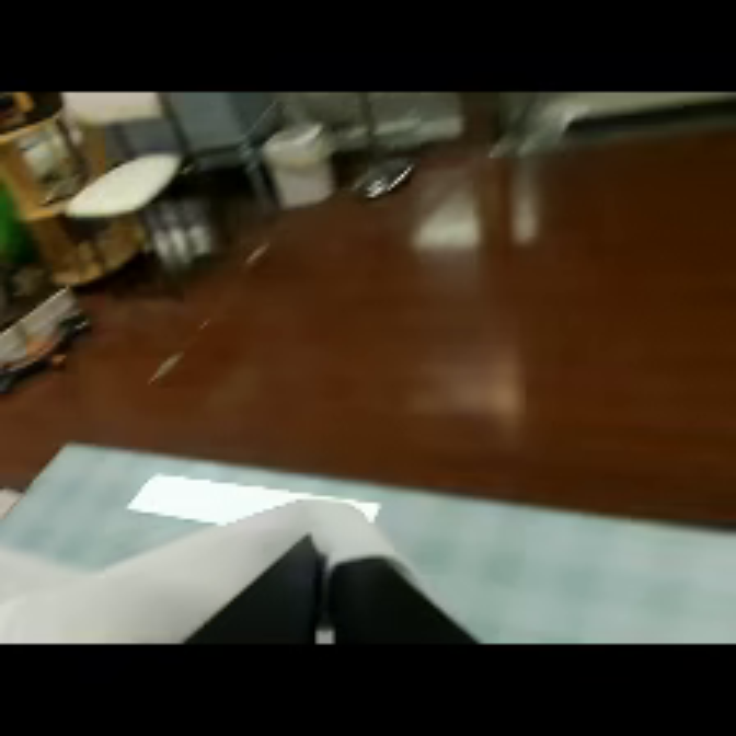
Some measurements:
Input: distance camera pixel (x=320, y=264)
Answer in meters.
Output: 2.933 m
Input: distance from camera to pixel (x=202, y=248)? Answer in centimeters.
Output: 332.7 cm
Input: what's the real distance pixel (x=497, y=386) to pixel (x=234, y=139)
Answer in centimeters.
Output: 186.0 cm
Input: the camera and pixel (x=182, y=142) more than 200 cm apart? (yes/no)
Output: Yes
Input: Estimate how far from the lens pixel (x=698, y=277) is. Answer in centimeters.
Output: 222.2 cm
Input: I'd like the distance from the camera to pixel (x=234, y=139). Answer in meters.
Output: 3.333 m
